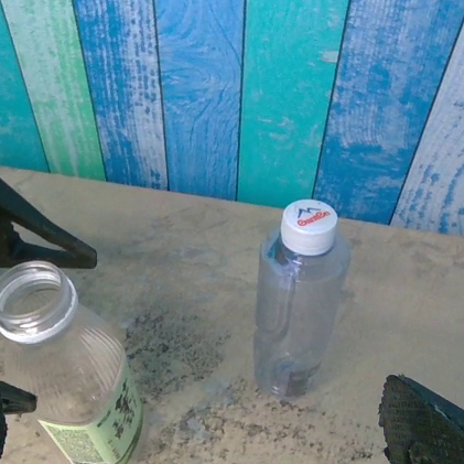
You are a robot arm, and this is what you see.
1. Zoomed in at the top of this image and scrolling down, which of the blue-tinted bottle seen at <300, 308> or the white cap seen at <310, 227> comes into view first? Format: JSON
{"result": "the white cap"}
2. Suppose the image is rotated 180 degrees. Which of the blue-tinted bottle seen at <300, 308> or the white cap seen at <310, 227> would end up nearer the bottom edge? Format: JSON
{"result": "the white cap"}
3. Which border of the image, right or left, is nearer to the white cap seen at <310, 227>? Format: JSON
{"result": "right"}
